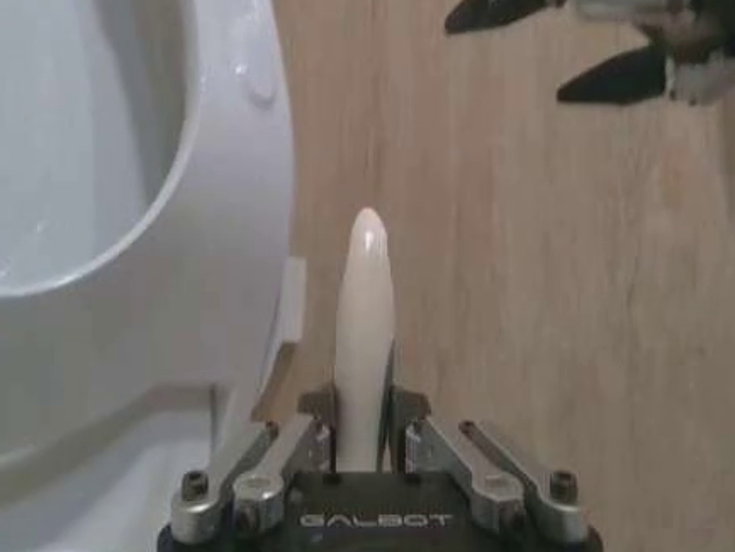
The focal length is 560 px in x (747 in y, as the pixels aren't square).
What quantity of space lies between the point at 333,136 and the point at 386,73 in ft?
0.325

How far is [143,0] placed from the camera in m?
0.372

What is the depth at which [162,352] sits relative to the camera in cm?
31.7

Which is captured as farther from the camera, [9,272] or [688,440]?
[688,440]

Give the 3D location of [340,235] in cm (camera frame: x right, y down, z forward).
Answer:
(-3.8, -4.2, 73.7)

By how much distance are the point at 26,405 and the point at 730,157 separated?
55.1 centimetres

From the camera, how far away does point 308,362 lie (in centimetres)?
75.0

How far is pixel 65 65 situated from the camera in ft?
1.156

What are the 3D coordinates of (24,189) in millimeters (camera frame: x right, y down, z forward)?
(-211, -40, 324)

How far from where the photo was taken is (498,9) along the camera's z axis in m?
0.241

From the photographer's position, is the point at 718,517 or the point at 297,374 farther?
the point at 297,374

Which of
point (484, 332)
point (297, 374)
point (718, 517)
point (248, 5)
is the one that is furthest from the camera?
point (297, 374)

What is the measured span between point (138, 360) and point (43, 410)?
50 mm

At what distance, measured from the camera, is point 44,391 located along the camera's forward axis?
27.2cm

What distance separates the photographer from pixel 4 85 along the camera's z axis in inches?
12.68

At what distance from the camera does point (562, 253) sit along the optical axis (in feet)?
1.851

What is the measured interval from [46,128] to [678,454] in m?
0.535

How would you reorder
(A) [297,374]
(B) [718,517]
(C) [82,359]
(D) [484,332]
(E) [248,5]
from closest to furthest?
(C) [82,359] → (E) [248,5] → (B) [718,517] → (D) [484,332] → (A) [297,374]

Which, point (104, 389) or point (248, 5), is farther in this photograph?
point (248, 5)

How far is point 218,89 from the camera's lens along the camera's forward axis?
1.073 ft

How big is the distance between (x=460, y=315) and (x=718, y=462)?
0.833ft

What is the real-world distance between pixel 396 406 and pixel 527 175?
46.3 centimetres

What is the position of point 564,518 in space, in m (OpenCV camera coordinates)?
(0.040, 0.037, 0.115)
